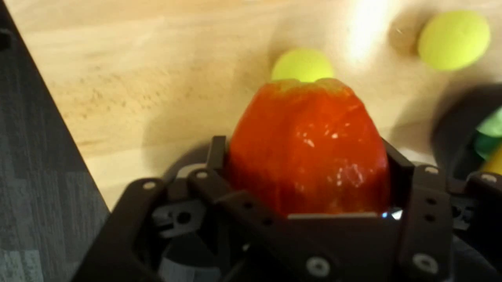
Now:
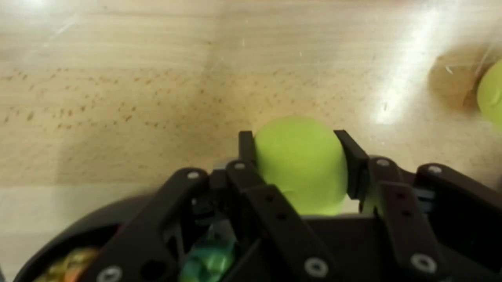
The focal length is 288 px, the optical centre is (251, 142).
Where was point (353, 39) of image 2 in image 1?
[333, 19]
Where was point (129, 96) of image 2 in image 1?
[187, 80]
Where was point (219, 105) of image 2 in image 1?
[247, 77]
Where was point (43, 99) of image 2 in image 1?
[130, 91]
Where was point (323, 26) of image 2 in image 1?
[312, 13]
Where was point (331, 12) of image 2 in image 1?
[317, 3]
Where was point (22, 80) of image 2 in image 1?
[114, 80]
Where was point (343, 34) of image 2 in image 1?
[326, 17]
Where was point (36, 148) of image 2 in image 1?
[127, 125]
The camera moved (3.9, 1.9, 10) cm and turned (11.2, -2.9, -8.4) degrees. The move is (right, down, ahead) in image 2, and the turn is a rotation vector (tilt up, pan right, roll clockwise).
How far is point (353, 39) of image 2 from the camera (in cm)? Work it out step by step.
Match in image 1: (333, 19)
Lens distortion: small
Corrected for the turn = (333, 19) rotated by (-11.2, 2.9, 8.4) degrees = (356, 93)
Parallax in y = 93 - 39 = 54 px
Pixels from centre = 93 - 142 = -49 px
Depth = (focal length * move down - pixels from centre * move ahead) / parallax = (288 * 1.9 - (-49) * 10) / 54 = (547.2 - (-490)) / 54 = 1037.2 / 54 = 19.2 cm
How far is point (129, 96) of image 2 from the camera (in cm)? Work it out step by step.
Match in image 1: (187, 80)
Lens distortion: small
Corrected for the turn = (187, 80) rotated by (-11.2, 2.9, 8.4) degrees = (209, 130)
Parallax in x = 209 - 129 = 80 px
Pixels from centre = 209 - 251 = -42 px
Depth = (focal length * move right - pixels from centre * move ahead) / parallax = (288 * 3.9 - (-42) * 10) / 80 = (1123.2 - (-420)) / 80 = 1543.2 / 80 = 19.3 cm
